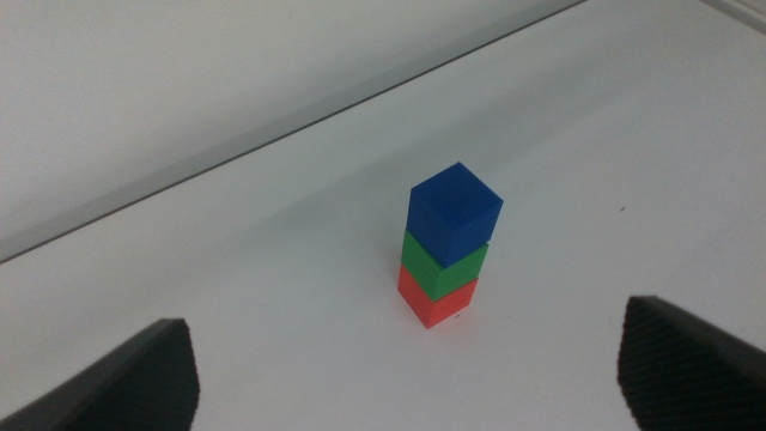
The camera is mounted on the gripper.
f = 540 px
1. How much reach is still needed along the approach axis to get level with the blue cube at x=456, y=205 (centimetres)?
Approximately 26.6 cm.
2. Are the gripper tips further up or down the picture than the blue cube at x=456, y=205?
The gripper tips are further down in the picture.
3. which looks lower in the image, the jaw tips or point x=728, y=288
The jaw tips are lower in the image.
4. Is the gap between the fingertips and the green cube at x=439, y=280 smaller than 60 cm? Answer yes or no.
Yes
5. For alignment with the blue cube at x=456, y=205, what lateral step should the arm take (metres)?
Estimate: 0.050 m to the right.
